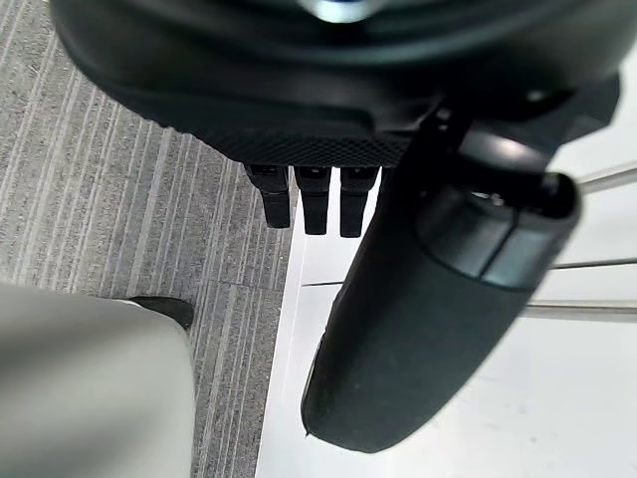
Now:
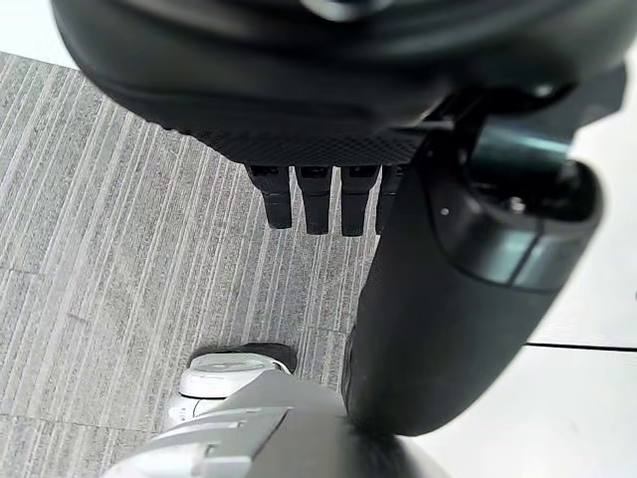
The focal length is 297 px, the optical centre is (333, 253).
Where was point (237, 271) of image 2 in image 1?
[120, 217]
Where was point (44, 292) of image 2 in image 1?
out of view
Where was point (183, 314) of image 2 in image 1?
[51, 263]
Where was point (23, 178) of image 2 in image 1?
out of view
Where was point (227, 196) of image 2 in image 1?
[105, 128]
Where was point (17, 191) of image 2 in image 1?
out of view
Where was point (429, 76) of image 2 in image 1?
on the gripper
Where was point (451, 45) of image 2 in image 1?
on the gripper
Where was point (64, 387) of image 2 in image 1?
out of view
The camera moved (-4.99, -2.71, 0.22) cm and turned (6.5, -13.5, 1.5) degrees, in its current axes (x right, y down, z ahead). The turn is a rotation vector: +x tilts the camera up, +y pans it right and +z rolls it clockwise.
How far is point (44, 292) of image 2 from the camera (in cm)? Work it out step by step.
Match in image 1: out of view, so can't triangulate
Estimated depth ≈ 51.3 cm
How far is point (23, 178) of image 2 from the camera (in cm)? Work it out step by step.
Match in image 1: out of view, so can't triangulate
Estimated depth ≈ 54.6 cm
